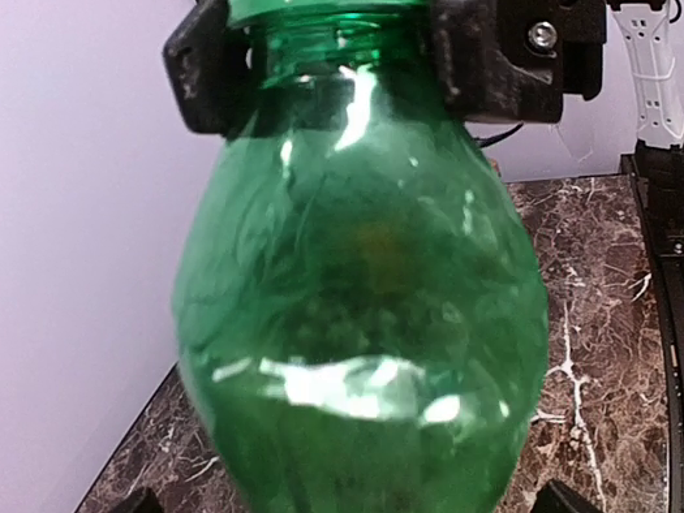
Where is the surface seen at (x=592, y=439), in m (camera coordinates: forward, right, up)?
(0.358, 0.242, -0.173)

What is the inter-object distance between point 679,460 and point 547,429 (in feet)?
0.459

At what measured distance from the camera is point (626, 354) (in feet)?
1.356

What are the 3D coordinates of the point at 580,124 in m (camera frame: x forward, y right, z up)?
(0.725, 0.441, 0.249)

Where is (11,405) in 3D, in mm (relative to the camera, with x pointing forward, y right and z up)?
(474, -457, -200)

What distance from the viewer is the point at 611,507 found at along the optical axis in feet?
0.975

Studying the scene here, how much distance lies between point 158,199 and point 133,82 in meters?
0.218

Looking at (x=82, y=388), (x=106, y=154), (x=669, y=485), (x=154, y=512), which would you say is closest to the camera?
(x=154, y=512)

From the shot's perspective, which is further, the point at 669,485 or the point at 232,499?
the point at 232,499

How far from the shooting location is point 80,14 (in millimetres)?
587

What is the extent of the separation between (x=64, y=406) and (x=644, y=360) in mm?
761

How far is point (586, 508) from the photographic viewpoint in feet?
0.235

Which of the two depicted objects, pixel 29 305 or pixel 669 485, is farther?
pixel 29 305

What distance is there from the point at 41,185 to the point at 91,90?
0.606 feet

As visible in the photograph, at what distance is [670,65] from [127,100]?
796 mm

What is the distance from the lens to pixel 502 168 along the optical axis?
842mm

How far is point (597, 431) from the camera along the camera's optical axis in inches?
14.25

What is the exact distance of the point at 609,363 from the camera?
41.5 centimetres

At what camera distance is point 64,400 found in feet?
1.798

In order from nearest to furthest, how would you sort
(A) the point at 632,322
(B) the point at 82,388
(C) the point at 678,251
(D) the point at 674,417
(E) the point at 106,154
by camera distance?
(D) the point at 674,417 < (A) the point at 632,322 < (C) the point at 678,251 < (B) the point at 82,388 < (E) the point at 106,154

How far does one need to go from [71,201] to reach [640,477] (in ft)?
2.595

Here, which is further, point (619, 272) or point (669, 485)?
point (619, 272)

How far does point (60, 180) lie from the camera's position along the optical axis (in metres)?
0.575
